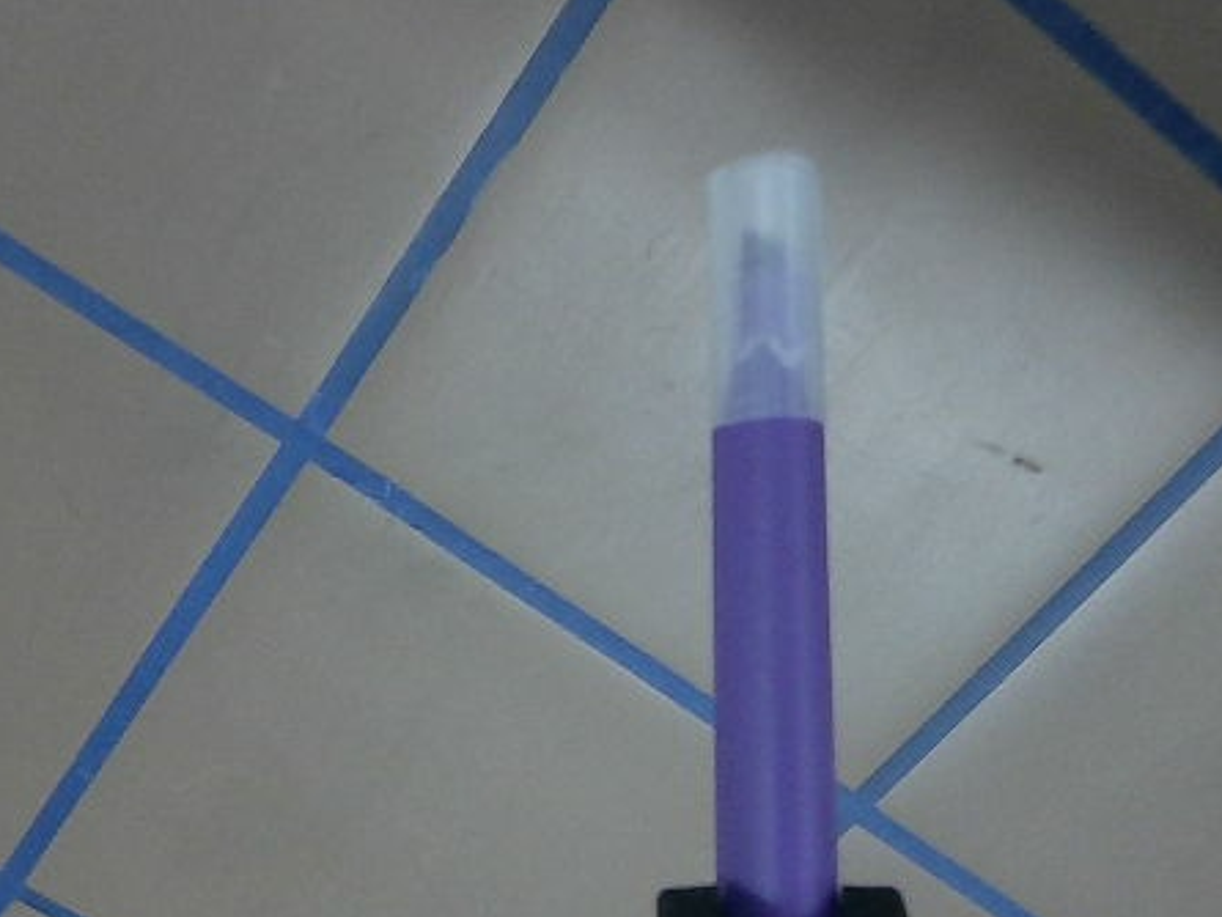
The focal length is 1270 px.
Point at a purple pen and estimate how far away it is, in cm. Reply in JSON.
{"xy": [773, 597], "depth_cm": 16.4}
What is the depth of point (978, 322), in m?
0.393
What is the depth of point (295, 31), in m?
0.366
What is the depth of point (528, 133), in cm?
37.5
